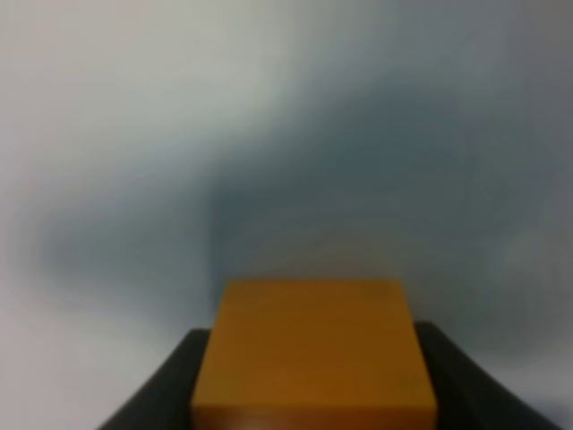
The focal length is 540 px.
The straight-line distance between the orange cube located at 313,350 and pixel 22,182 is 7.5 cm.
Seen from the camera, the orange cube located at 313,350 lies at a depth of 11.2 cm.
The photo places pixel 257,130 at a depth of 11.5 cm.
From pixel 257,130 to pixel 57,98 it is 4.2 cm.
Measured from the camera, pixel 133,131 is 11.7 cm away.
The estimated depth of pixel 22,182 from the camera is 12.4 cm.
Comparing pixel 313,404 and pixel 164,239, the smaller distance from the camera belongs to pixel 313,404.
